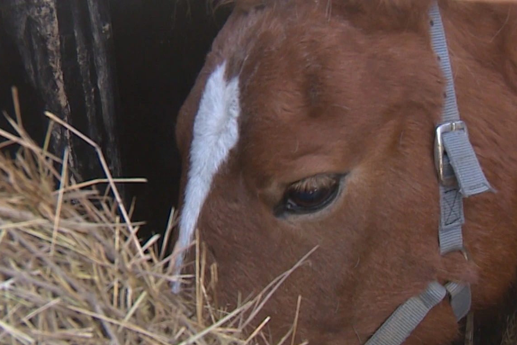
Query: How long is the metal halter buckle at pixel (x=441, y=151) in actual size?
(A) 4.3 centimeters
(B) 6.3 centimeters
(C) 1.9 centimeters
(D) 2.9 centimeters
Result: A
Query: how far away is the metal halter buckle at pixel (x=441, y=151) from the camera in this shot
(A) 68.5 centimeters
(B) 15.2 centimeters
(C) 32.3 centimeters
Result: A
